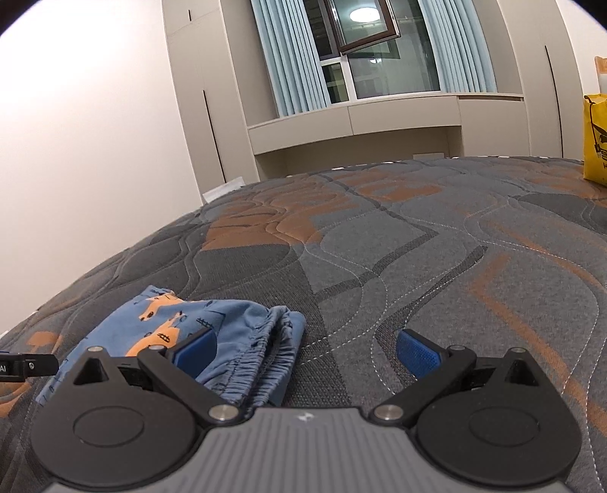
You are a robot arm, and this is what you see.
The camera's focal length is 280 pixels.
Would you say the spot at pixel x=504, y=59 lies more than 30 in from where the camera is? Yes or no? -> yes
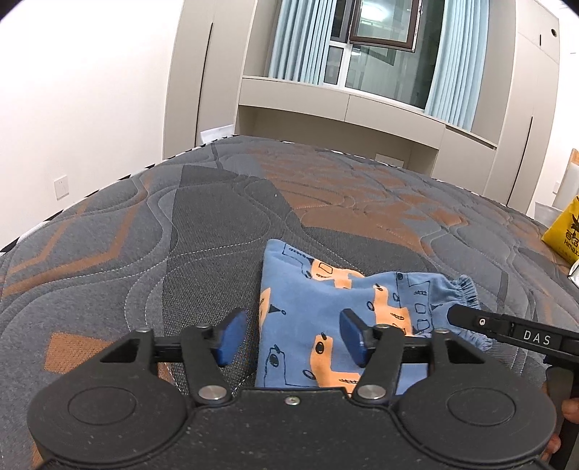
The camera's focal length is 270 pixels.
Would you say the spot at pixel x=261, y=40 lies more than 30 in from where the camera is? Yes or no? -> yes
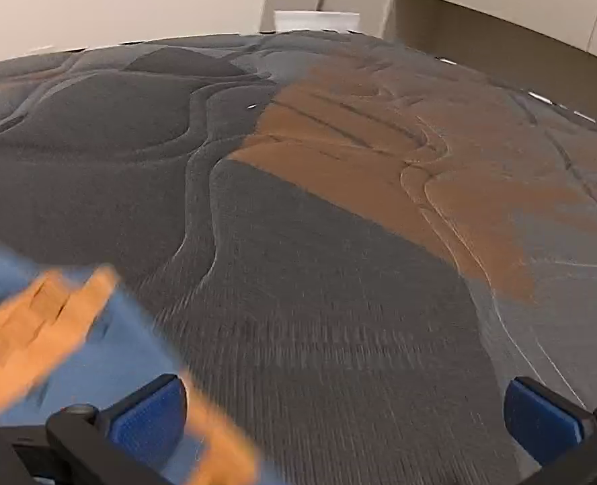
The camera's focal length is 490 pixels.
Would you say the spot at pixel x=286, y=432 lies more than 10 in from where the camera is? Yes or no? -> no
